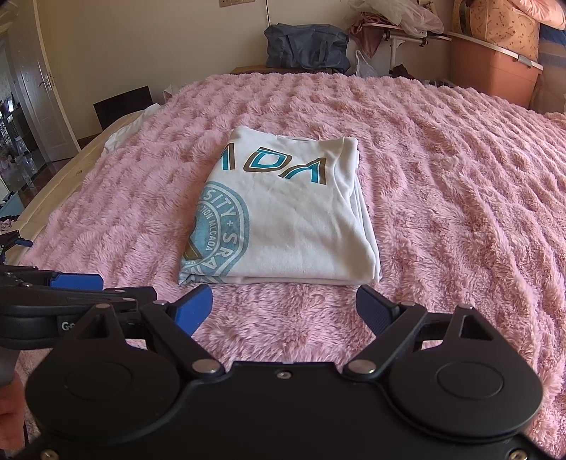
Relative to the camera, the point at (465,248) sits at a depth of 30.1 cm.
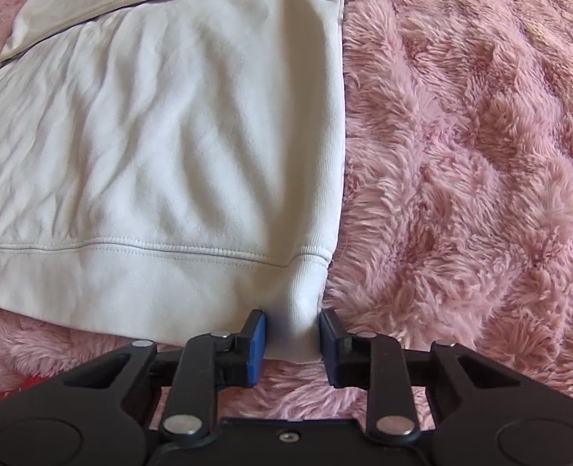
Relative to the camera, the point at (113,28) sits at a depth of 29.1 cm.
